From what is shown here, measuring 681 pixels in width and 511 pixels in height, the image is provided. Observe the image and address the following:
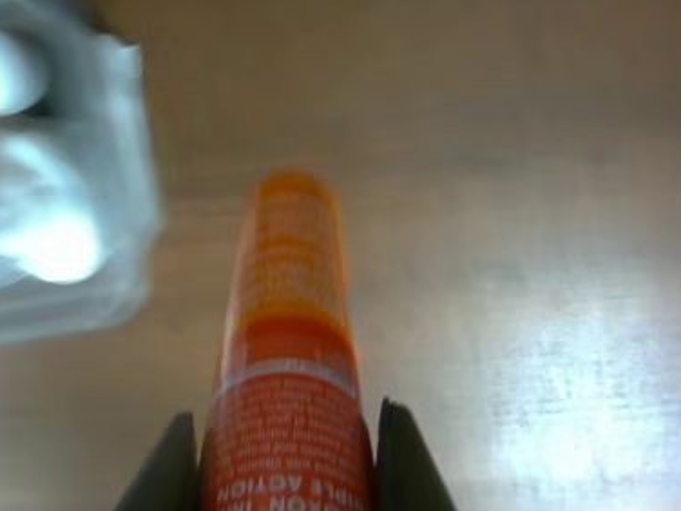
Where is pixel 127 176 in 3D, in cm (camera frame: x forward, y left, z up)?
(29.4, 11.1, 4.1)

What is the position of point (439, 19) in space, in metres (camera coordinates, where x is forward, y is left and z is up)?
(0.295, -0.048, 0.117)

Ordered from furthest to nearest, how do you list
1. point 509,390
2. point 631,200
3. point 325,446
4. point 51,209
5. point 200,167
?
1. point 509,390
2. point 631,200
3. point 200,167
4. point 51,209
5. point 325,446

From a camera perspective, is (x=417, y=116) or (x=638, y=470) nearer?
(x=417, y=116)

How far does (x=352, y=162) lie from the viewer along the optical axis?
1.027 ft

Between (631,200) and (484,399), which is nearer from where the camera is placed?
(631,200)

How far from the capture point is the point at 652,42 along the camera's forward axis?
307 mm

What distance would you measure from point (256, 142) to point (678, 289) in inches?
9.50

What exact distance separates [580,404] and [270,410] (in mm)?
326

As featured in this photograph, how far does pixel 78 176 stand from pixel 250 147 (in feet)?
0.357

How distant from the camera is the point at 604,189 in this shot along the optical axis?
32.8 centimetres

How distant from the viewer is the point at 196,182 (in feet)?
1.017

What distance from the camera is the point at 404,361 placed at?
1.149 ft

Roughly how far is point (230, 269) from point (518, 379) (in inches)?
6.96

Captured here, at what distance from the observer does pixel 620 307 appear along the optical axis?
34.9 centimetres

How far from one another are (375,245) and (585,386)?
148 mm

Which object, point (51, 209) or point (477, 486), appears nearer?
point (51, 209)

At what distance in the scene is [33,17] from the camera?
0.198 m

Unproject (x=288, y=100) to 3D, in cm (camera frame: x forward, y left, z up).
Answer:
(30.1, 2.7, 8.0)

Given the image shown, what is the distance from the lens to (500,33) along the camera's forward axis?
11.79 inches

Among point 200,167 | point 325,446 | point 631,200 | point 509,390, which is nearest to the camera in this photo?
point 325,446

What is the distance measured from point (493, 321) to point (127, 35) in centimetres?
25.1

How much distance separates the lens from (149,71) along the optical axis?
29.1 cm
